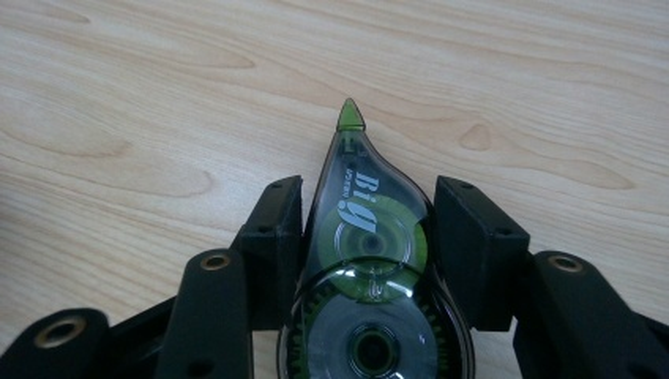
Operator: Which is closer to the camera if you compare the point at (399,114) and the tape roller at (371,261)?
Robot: tape roller at (371,261)
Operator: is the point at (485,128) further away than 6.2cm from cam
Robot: yep
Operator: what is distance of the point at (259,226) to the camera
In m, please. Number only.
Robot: 0.072
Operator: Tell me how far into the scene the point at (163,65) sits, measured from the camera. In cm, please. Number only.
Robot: 16.2
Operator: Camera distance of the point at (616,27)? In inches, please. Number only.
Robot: 6.8
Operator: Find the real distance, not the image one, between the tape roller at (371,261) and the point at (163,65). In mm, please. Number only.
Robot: 145
